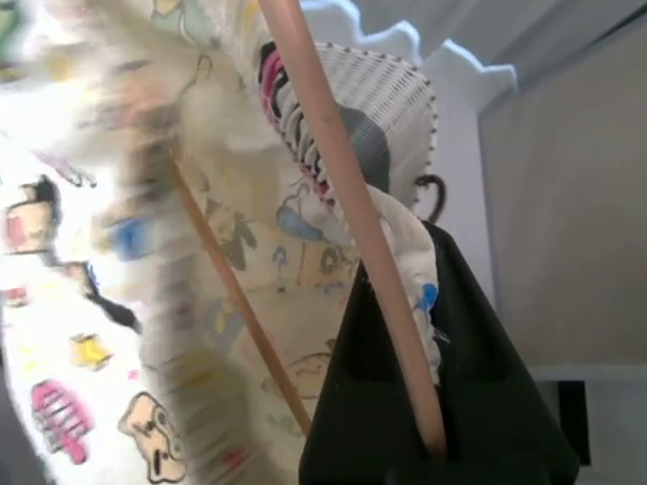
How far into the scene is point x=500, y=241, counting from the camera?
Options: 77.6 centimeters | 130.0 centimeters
130.0 centimeters

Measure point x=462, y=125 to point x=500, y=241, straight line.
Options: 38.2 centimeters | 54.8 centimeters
38.2 centimeters

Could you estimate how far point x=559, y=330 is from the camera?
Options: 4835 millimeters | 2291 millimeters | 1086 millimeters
1086 millimeters

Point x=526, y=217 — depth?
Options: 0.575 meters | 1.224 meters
1.224 meters

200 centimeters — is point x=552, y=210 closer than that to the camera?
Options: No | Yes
Yes

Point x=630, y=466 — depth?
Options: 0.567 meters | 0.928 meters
0.928 meters

